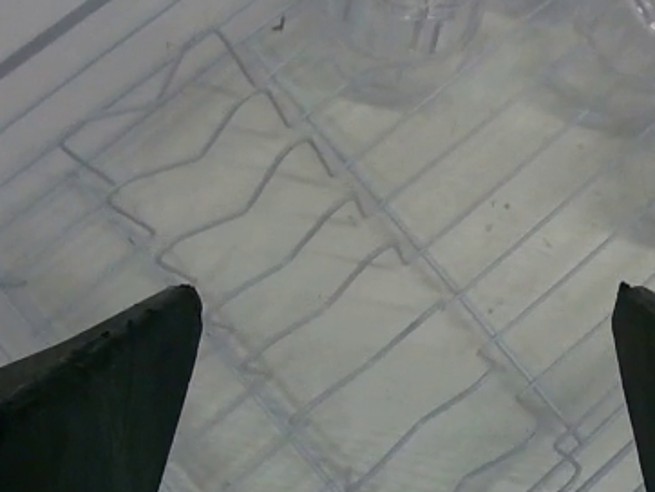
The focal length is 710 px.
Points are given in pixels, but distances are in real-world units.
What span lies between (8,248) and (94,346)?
30.0cm

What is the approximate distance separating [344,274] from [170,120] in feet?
0.40

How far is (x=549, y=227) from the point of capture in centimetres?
37.7

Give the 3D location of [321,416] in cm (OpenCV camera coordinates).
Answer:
(-0.2, 9.0, 37.8)

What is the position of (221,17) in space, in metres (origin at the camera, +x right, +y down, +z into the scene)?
(-0.056, -0.123, 0.389)

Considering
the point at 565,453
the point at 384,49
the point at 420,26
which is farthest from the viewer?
the point at 565,453

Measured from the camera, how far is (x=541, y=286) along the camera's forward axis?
37.6 centimetres

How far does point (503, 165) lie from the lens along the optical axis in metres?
0.38

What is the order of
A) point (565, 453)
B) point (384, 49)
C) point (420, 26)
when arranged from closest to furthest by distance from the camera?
point (420, 26)
point (384, 49)
point (565, 453)

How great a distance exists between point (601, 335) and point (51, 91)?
0.32 metres

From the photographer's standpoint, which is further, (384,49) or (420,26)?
(384,49)

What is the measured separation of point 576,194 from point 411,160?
0.09 metres

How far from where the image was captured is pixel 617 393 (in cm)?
37.3

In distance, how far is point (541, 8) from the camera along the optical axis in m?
0.38

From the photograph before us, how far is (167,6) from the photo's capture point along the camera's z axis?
386mm

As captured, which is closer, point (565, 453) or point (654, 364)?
point (654, 364)

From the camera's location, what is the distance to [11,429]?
89 mm

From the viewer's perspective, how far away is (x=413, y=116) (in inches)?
15.05

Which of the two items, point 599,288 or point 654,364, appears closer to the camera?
point 654,364

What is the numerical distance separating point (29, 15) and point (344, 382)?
0.25 m

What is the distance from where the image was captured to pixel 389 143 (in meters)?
0.38

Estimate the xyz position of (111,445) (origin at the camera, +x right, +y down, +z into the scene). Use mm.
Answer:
(-33, 31, 115)

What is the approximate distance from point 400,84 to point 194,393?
0.644 ft
